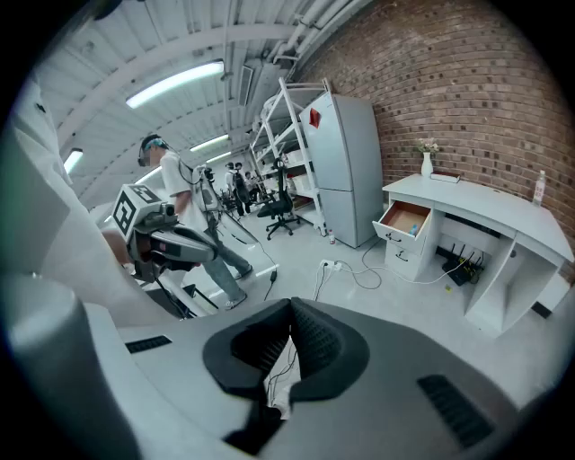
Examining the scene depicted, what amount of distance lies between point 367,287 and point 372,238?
76.9cm

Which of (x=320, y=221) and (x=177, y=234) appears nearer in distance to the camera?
(x=177, y=234)

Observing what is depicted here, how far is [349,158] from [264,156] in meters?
2.47

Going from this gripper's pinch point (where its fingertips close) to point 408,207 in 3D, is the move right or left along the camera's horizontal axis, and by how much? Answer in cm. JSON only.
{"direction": "right", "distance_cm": 94.9}

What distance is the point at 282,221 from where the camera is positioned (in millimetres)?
2490

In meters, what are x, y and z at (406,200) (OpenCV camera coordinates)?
(0.802, -0.195, 0.754)

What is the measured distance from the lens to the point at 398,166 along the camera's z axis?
115.9 centimetres

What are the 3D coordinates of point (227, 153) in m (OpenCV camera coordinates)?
(-2.313, -2.841, 4.429)

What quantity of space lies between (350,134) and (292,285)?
158.5 cm

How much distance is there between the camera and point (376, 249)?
1.43m

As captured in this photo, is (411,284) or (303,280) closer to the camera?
(411,284)

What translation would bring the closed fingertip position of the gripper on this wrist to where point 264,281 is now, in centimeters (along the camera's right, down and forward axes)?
(-29.3, 57.4, 143.8)

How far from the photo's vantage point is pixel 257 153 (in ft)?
11.53

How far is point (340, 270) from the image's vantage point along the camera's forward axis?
136.6 cm

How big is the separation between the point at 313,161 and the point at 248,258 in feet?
5.48

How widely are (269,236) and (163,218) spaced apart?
2252 millimetres

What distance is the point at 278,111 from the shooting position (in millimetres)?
1644

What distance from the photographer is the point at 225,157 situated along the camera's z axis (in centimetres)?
447.2

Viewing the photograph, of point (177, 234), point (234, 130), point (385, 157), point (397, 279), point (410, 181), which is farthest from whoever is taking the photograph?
point (234, 130)

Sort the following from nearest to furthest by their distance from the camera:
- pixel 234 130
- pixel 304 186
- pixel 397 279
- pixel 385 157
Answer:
1. pixel 397 279
2. pixel 385 157
3. pixel 304 186
4. pixel 234 130

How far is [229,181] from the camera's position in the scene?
357.2 centimetres

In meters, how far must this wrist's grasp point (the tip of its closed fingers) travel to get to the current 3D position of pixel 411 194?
1.01

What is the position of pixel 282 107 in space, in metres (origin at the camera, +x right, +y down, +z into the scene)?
(-0.100, -1.700, 1.516)

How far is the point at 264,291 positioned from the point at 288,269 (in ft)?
1.27

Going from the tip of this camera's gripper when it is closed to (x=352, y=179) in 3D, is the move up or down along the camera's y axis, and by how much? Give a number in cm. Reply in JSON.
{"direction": "up", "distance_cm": 52.4}

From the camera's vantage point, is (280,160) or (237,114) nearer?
(280,160)

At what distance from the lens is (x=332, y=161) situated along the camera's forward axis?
1.22m
